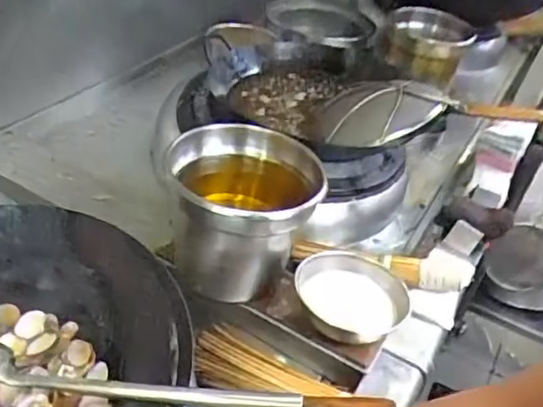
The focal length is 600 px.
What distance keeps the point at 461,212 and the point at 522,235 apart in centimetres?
65.9

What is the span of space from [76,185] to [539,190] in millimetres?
1127

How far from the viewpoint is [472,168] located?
1.414 meters

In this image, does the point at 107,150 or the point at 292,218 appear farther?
the point at 107,150

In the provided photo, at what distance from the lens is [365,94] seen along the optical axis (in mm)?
1144

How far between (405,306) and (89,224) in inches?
19.71

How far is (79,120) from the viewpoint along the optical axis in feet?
4.535

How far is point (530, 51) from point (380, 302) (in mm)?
1703

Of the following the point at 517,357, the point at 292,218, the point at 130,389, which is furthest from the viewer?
the point at 517,357

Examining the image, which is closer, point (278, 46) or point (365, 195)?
point (365, 195)

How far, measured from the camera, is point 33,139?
126.6 centimetres

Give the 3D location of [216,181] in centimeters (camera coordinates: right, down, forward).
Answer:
(-9.5, -3.8, 103.3)

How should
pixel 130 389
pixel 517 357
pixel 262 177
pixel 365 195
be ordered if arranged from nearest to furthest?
pixel 130 389 → pixel 262 177 → pixel 365 195 → pixel 517 357

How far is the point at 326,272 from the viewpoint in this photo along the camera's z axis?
0.943m

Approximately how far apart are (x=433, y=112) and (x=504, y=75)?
1.193 m

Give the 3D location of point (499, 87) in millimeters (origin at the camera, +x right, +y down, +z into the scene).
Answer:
(771, -395, 2066)

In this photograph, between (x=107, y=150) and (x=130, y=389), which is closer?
(x=130, y=389)

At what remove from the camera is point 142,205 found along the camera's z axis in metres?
1.090

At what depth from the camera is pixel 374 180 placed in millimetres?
1190

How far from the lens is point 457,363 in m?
2.018

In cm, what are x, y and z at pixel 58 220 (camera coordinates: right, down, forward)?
(-28.6, 2.3, 78.7)

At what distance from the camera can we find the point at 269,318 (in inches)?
36.15

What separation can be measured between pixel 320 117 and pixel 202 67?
15.04 inches
